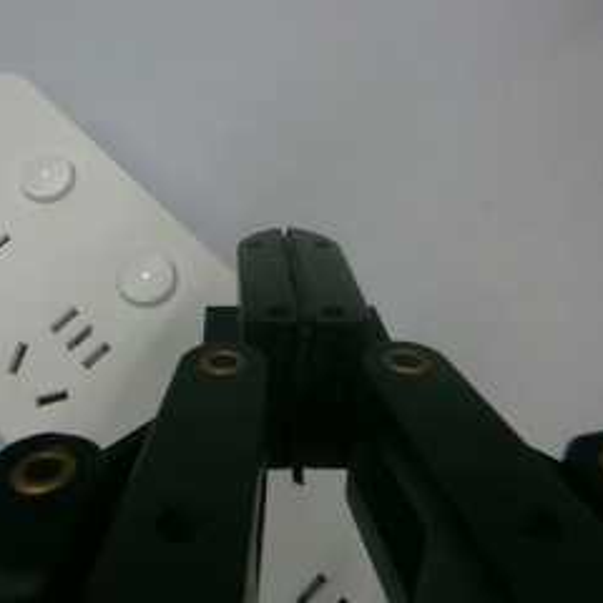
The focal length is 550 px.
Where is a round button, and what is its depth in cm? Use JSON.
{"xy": [146, 272], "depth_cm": 13.8}
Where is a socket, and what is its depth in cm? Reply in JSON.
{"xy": [51, 282], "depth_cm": 14.0}
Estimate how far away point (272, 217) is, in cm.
17.8
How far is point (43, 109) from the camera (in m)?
0.16
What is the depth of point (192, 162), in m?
0.19
